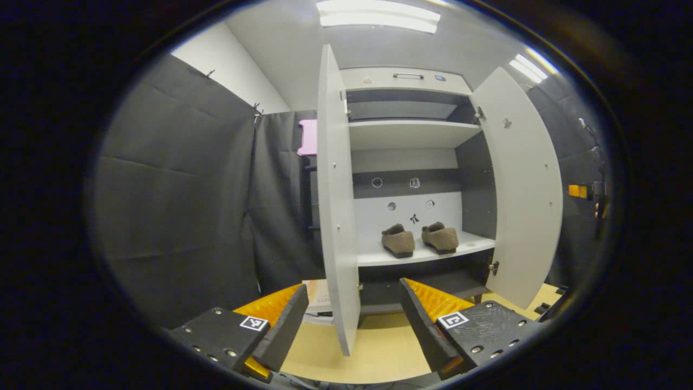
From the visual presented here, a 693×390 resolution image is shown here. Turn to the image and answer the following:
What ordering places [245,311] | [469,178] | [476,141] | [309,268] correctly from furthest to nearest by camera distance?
[309,268] > [469,178] > [476,141] > [245,311]

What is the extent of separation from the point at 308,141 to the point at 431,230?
0.950 metres

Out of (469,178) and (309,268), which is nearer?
(469,178)

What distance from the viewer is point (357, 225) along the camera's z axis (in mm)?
766

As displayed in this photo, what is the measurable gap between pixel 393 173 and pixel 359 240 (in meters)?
0.374

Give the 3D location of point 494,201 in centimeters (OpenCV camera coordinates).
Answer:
(50.9, 1.5, 44.2)

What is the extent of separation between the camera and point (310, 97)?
2330mm

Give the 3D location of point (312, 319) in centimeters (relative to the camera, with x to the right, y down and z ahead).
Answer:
(-14.7, 57.4, 54.4)

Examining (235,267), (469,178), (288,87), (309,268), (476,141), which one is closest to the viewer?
(476,141)

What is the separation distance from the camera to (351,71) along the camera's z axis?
0.494 metres

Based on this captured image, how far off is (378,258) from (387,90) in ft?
2.112

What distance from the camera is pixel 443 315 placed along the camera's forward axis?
0.072 metres

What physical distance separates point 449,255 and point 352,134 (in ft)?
1.819

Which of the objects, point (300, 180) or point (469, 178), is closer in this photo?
point (469, 178)

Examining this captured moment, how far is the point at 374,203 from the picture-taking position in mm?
759

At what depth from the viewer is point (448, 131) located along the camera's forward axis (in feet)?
1.727

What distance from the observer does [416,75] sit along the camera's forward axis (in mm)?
451

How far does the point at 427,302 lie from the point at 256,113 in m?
1.523

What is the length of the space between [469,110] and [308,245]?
1135 millimetres

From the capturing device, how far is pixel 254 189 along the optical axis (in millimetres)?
984

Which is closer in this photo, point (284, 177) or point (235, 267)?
point (235, 267)

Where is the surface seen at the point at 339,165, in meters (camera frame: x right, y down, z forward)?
(-0.013, -0.064, 0.297)

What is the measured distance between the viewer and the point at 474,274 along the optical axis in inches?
20.10
